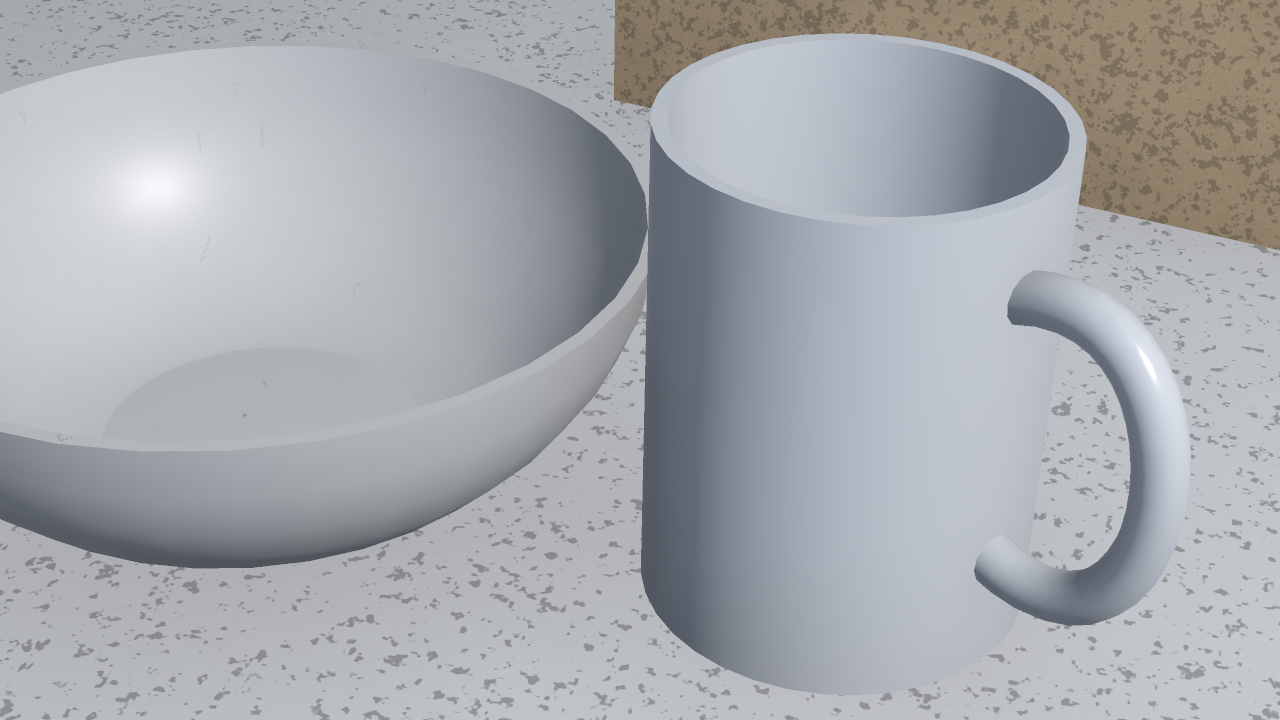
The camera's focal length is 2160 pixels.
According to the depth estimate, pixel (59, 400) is 48 cm from the camera.
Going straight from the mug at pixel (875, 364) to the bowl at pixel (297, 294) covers 19 cm.
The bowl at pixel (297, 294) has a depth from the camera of 51 cm.
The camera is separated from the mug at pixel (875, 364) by 37 cm.
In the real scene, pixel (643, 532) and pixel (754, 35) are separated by 21 cm, point to point.
